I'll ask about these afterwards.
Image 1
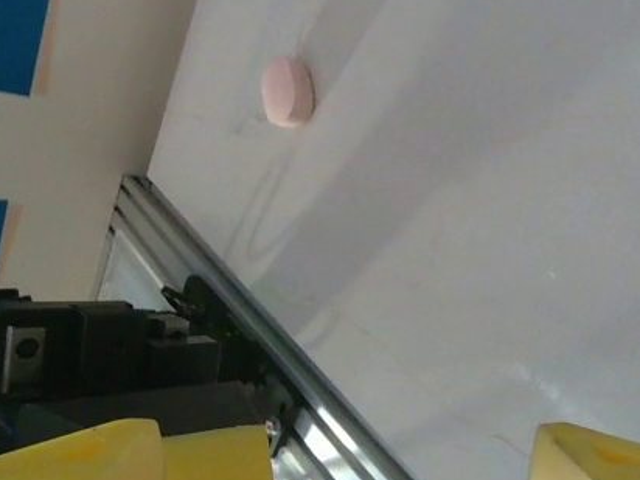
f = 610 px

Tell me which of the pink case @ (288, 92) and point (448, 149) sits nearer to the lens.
point (448, 149)

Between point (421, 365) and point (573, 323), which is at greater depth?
point (421, 365)

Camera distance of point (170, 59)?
approximately 28.5 in

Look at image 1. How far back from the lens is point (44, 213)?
approximately 28.7 in

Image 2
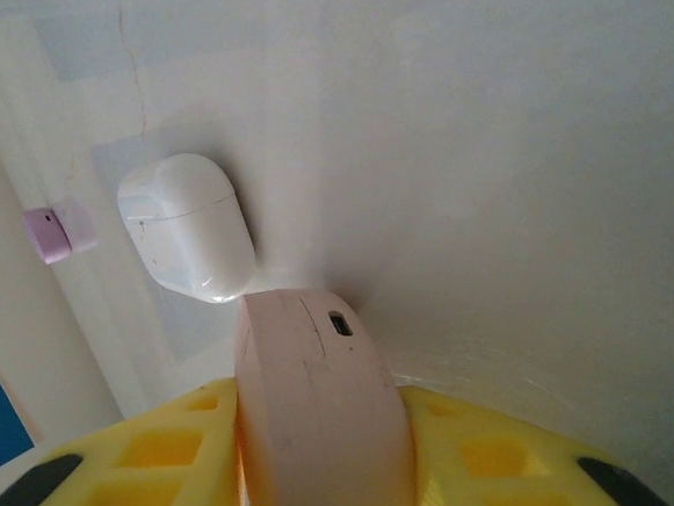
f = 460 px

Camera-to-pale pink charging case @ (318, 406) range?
approximately 2.9 in

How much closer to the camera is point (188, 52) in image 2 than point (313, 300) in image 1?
14.8 in

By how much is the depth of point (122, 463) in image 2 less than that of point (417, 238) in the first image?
13.8 in

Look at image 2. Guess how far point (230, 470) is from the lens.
approximately 2.6 in

